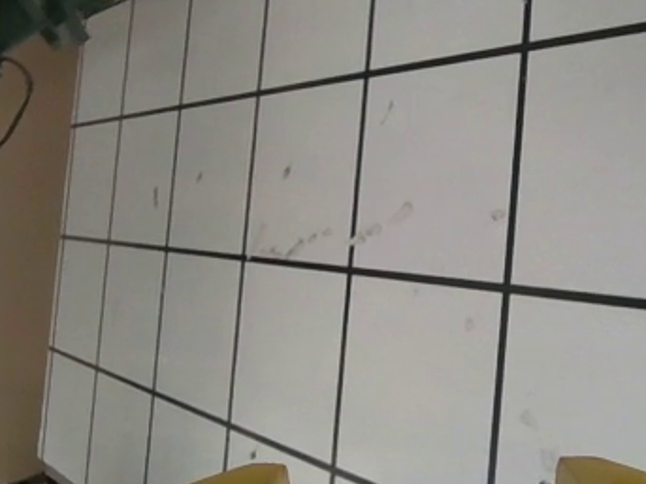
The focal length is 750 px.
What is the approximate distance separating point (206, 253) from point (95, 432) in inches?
8.20

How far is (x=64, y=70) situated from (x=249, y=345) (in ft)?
1.433

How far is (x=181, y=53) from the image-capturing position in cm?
54.1

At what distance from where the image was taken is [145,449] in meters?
0.538

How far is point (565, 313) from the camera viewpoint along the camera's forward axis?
27.5 centimetres

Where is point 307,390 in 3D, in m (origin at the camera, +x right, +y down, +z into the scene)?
(-0.007, 0.078, 0.398)

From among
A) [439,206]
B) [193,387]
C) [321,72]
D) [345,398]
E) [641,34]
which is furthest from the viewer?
[193,387]

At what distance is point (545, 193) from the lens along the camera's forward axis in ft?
0.940

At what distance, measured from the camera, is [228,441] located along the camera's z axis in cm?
45.4

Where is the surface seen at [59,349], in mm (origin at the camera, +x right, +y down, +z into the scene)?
(-229, 94, 681)

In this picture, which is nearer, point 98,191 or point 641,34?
point 641,34

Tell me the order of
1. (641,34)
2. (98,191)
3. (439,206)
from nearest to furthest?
(641,34)
(439,206)
(98,191)

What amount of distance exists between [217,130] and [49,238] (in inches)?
13.48

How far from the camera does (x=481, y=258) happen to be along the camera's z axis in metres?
0.310

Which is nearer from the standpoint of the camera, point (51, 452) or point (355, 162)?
point (355, 162)

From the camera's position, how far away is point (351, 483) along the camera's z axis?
36.5cm

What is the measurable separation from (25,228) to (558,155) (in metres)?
0.598

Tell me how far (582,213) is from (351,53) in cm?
16.9

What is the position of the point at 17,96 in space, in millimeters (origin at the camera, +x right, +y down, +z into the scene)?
(-289, -139, 741)

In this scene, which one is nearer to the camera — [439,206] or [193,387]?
[439,206]

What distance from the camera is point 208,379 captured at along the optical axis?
47.9 cm

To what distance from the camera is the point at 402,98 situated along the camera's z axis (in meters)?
0.355

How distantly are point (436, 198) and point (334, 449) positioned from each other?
0.455ft
